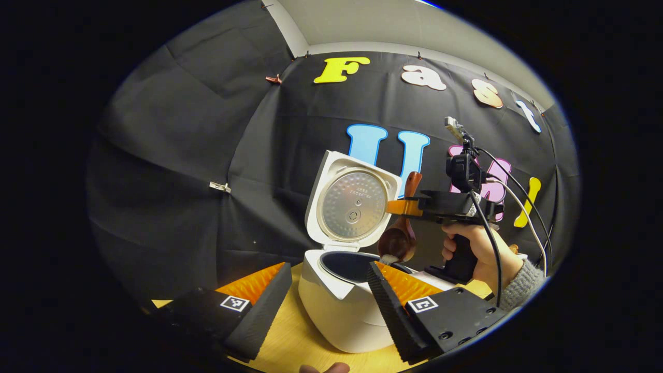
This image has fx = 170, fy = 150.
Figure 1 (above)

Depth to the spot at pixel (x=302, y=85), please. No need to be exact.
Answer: About 30 in.
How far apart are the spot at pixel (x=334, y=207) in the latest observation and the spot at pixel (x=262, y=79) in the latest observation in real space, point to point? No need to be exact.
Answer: Straight line: 33 in.
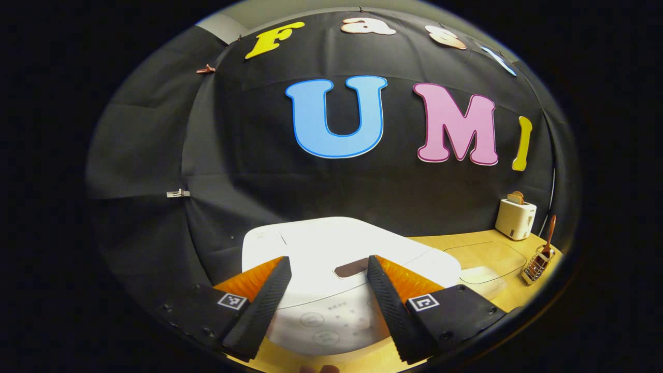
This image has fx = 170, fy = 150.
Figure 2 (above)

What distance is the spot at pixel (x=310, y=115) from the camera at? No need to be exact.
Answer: I'd say 13 in.
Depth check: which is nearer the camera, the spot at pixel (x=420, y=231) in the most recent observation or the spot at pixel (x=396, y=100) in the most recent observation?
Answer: That would be the spot at pixel (x=396, y=100) in the most recent observation.
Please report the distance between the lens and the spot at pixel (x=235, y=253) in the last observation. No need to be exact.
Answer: Looks like 16 in.
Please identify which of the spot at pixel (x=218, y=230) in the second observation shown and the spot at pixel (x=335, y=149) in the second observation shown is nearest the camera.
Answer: The spot at pixel (x=335, y=149) in the second observation shown is nearer.
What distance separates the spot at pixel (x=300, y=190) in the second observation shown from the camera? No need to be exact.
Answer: Roughly 14 in from the viewpoint.
